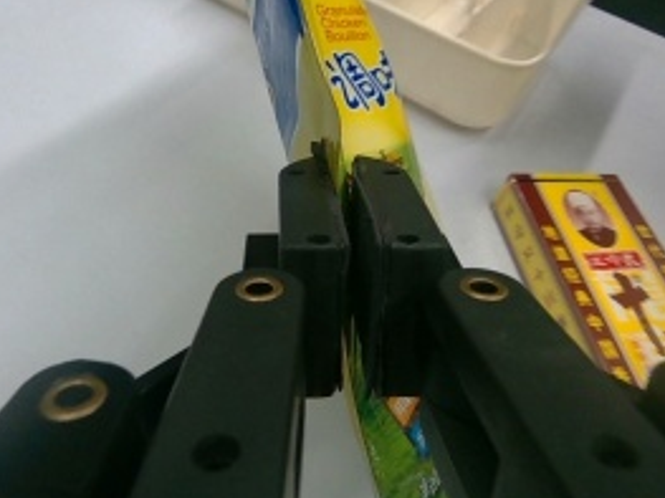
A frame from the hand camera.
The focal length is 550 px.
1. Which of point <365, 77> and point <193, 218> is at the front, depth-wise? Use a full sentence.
Between point <365, 77> and point <193, 218>, the one that comes first in depth is point <365, 77>.
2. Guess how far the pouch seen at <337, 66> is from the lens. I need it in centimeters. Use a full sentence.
The pouch seen at <337, 66> has a depth from the camera of 11.0 cm.
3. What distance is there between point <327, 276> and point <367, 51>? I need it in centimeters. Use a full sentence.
In the real scene, point <327, 276> and point <367, 51> are separated by 5.8 cm, point to point.
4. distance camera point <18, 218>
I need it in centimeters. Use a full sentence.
The range from the camera to point <18, 218> is 21.7 cm.
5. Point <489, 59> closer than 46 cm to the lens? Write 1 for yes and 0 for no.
1
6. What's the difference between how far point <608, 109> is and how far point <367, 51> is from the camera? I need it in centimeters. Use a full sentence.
The distance from the camera to point <608, 109> minus the distance to point <367, 51> comes out to 23.8 cm.
